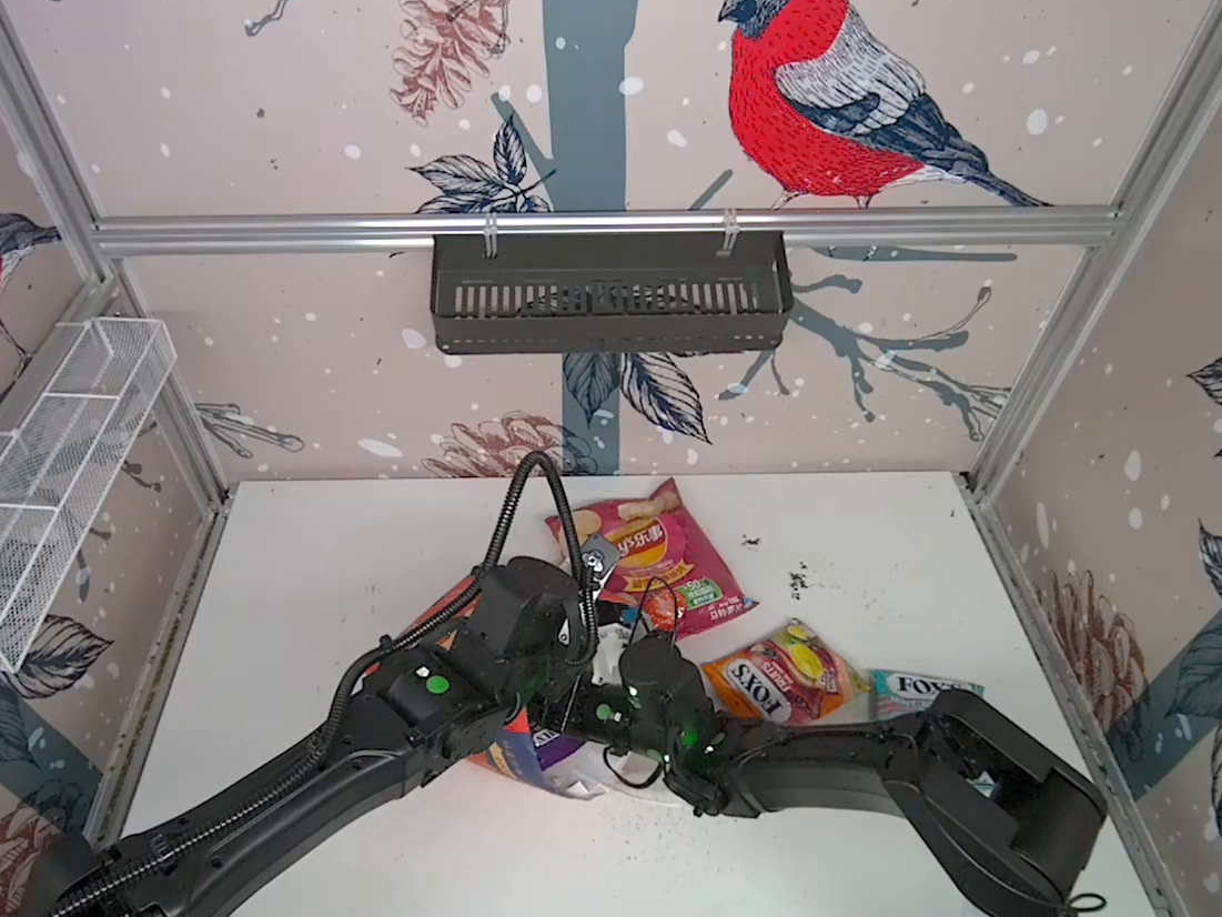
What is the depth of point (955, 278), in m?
1.020
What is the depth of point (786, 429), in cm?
121.1
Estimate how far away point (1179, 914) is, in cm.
88.1
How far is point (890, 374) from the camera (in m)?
1.139
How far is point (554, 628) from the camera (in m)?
0.590
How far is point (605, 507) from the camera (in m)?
1.147
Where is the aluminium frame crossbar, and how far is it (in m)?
(108, 237), 0.942 m
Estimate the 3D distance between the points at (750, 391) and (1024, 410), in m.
0.388
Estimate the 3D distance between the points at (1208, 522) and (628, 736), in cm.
63.5
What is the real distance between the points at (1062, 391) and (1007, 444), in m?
0.116
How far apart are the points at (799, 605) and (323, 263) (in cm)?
76.1
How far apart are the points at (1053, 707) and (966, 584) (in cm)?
19.6
